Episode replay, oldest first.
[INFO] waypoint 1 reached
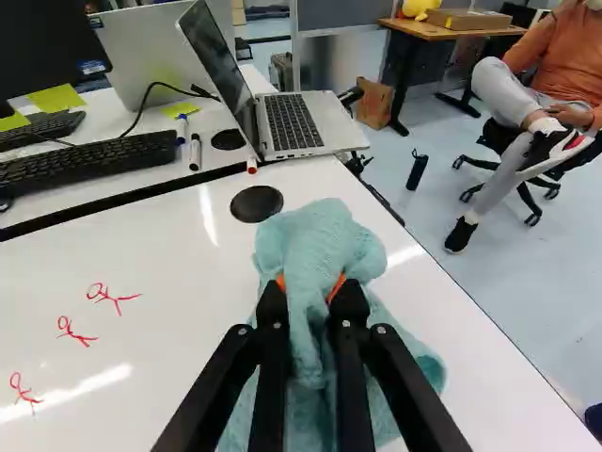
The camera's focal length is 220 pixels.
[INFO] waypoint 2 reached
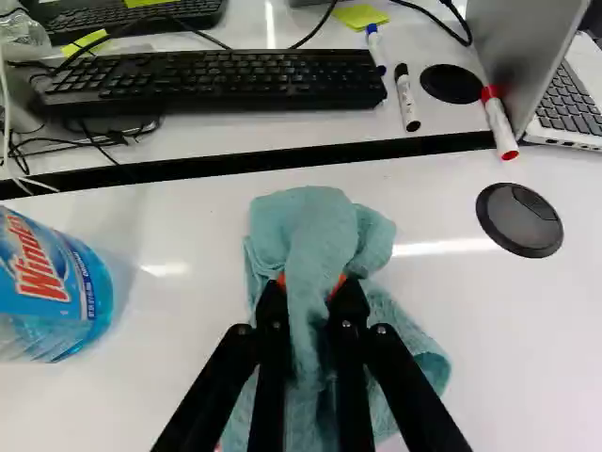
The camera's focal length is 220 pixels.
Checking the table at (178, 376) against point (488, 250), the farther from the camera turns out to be point (488, 250).
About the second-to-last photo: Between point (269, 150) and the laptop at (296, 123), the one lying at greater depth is the laptop at (296, 123).
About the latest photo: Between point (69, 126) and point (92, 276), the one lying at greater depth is point (69, 126).
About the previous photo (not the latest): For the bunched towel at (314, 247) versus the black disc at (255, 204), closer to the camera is the bunched towel.
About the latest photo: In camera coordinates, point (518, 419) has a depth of six inches.
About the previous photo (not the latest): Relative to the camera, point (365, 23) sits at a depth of seventy inches.
